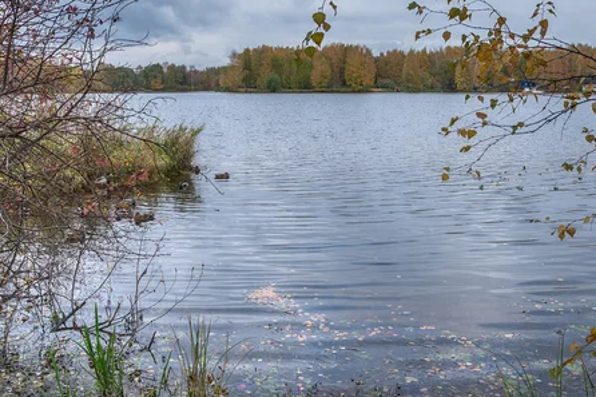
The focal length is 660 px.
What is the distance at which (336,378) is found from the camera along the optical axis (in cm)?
602

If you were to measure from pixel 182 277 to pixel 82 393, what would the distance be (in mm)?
4177

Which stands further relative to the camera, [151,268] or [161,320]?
[151,268]

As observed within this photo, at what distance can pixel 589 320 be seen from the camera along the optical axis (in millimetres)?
7566

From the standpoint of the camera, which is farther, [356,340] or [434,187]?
[434,187]

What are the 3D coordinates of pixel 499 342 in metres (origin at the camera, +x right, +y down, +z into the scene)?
(2.09, 1.50, 6.94)

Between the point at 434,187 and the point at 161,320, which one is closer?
the point at 161,320

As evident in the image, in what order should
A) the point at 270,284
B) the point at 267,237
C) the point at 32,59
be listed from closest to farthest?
the point at 32,59 < the point at 270,284 < the point at 267,237

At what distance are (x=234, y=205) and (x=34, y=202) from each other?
38.6 feet

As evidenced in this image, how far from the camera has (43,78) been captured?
4.54 metres

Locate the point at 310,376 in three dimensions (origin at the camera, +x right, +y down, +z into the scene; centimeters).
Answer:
(11, 163, 607)

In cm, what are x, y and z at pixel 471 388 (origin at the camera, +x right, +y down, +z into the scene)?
(151, 165, 581)

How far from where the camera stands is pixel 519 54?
3.47 meters

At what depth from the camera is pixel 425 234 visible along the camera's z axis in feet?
40.4

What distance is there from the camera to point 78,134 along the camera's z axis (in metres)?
5.03

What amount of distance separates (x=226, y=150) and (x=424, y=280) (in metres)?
22.0

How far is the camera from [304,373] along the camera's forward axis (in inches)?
241

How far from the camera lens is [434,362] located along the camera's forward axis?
639 cm

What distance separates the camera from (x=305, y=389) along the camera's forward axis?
18.9 ft

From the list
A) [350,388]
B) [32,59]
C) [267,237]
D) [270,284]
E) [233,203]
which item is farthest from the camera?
[233,203]

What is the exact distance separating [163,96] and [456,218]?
9.08 metres

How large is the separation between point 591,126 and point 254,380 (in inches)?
1736

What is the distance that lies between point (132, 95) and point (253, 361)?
278cm
